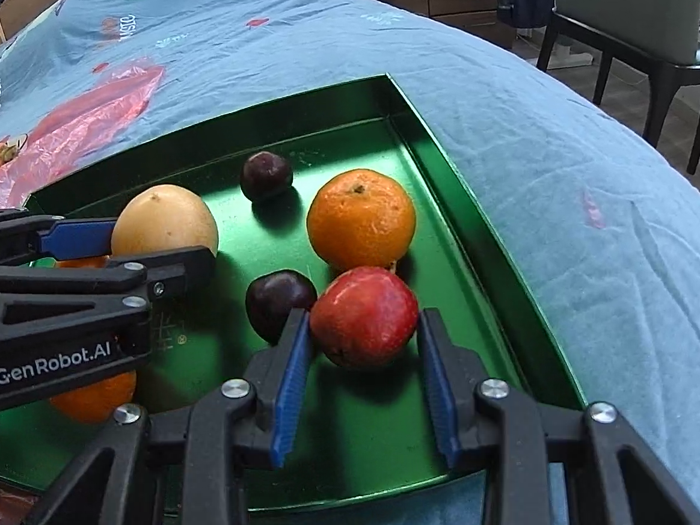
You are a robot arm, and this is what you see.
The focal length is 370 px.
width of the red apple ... 3.4 centimetres
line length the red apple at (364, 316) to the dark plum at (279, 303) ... 3.9 centimetres
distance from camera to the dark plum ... 13.0 centimetres
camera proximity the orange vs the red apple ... the red apple
